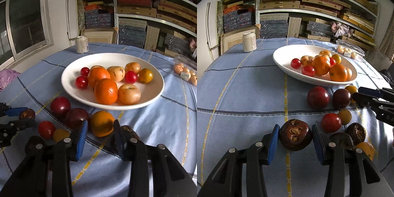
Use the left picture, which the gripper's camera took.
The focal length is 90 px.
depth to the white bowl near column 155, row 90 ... 176 millimeters
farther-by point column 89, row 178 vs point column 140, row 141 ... 21 millimeters
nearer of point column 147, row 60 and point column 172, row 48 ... Point column 147, row 60
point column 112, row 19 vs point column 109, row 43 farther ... Point column 112, row 19
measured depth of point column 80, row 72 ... 245 millimeters
